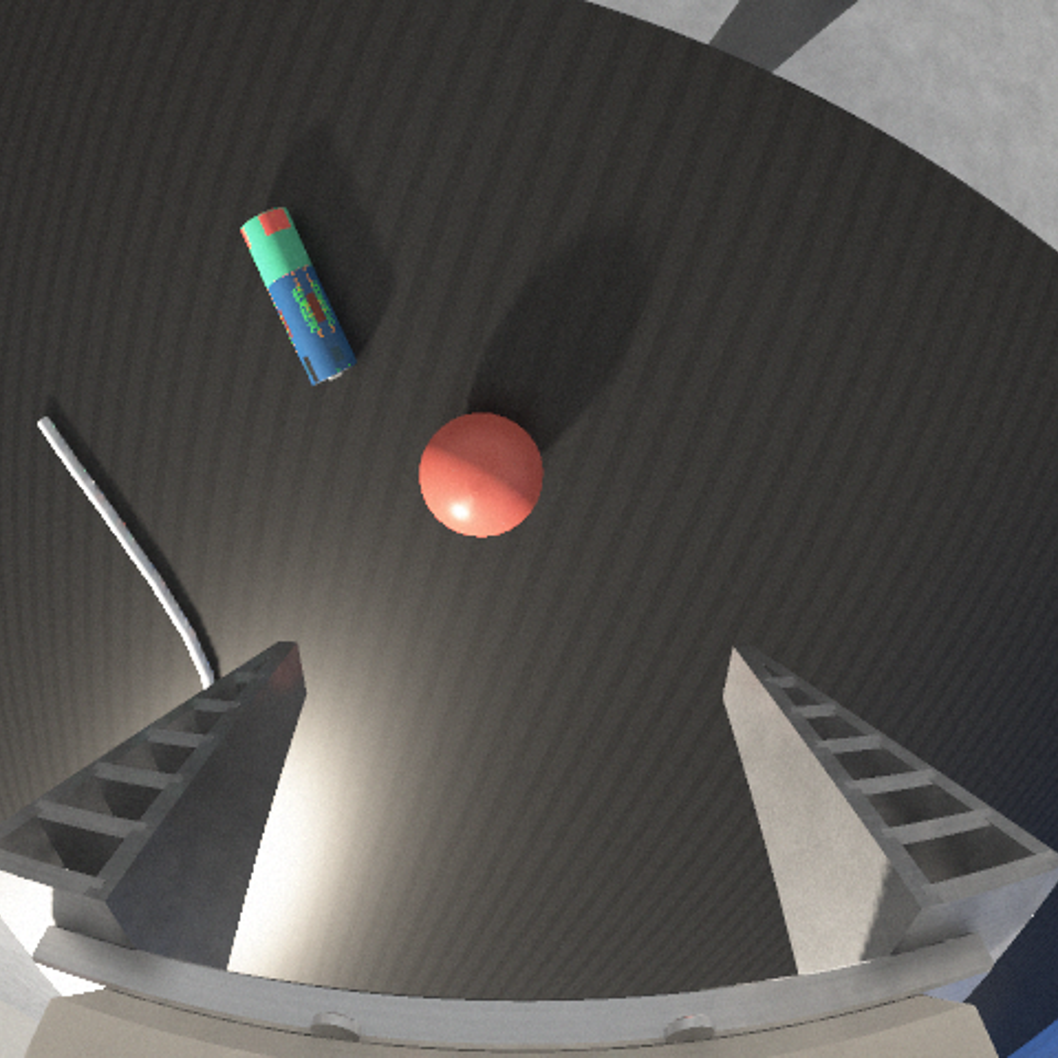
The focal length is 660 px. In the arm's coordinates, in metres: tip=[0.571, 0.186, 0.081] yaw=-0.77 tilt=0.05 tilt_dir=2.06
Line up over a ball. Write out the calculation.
Ball: pixel (481, 474)
Where the gripper would land: (530, 499)
Error right in the picture ≈ -0.016 m
Error up in the picture ≈ 0.011 m
Picture right, in the arm's axes = (cos(yaw), sin(yaw)) = (cos(-0.77), sin(-0.77)) = (0.718, -0.696)
Picture up, in the arm's axes = (-sin(yaw), cos(yaw)) = (0.696, 0.718)
Move = error right × picture right + error up × picture up = -0.016 × (0.718, -0.696) + 0.011 × (0.696, 0.718) = (-0.004, 0.019) m
New position = tip + move = (0.571, 0.186) + (-0.004, 0.019) = (0.567, 0.205) m
Distance to move = √((-0.004)² + 0.019²) = 0.019 m
Already lined up (within 0.02 m)? 0.019 < 0.02, so yes
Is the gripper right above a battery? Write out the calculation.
Battery: pixel (298, 294)
Where the gripper would land: (530, 499)
Error right in the picture ≈ -0.082 m
Error up in the picture ≈ 0.068 m
Picture right, in the arm's axes = (cos(yaw), sin(yaw)) = (cos(-0.77), sin(-0.77)) = (0.718, -0.696)
Picture up, in the arm's axes = (-sin(yaw), cos(yaw)) = (0.696, 0.718)
Move = error right × picture right + error up × picture up = -0.082 × (0.718, -0.696) + 0.068 × (0.696, 0.718) = (-0.012, 0.106) m
New position = tip + move = (0.571, 0.186) + (-0.012, 0.106) = (0.559, 0.292) m
Distance to move = √((-0.012)² + 0.106²) = 0.107 m
Lined up (within 0.02 m)? 0.107 ≥ 0.02, so no
